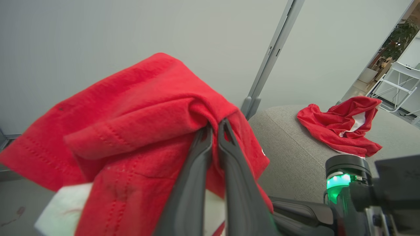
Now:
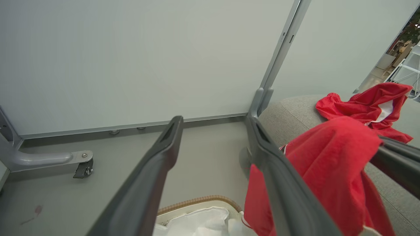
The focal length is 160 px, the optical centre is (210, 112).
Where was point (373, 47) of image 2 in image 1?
[354, 62]
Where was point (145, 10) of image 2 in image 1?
[140, 19]
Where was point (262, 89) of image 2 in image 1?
[249, 98]
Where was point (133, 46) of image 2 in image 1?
[127, 52]
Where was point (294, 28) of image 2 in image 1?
[280, 43]
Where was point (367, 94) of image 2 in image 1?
[343, 106]
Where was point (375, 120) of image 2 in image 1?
[349, 129]
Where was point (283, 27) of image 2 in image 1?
[270, 42]
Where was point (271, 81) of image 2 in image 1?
[258, 90]
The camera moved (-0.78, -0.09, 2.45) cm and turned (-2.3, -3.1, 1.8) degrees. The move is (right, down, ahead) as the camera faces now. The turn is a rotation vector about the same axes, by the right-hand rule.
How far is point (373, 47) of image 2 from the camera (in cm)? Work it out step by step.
In image 1: (354, 62)
Lens distortion: too large to triangulate
Depth by eye ≈ 96.1 cm
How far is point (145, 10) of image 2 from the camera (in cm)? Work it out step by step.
In image 1: (140, 19)
Lens distortion: small
With the camera's turn undone = (140, 19) rotated by (2.3, 3.1, -1.8) degrees = (146, 15)
Disparity in y = 15 − 10 = 5 px, too small to triangulate
Depth by eye ≈ 42.6 cm
